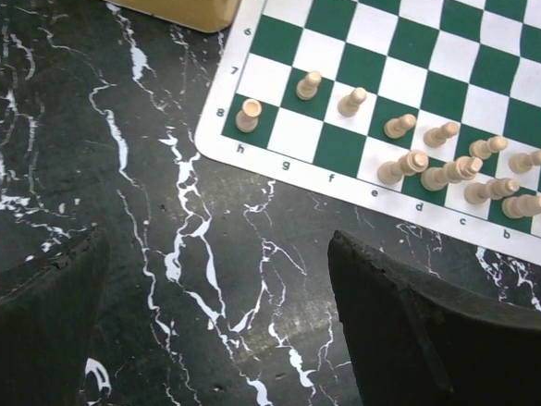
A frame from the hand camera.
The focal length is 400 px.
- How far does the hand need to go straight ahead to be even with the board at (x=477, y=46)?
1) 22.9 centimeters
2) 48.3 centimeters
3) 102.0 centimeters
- 1
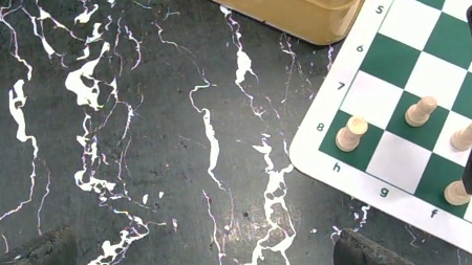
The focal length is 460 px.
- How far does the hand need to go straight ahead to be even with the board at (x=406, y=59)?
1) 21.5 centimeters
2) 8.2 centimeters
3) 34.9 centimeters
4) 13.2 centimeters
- 1
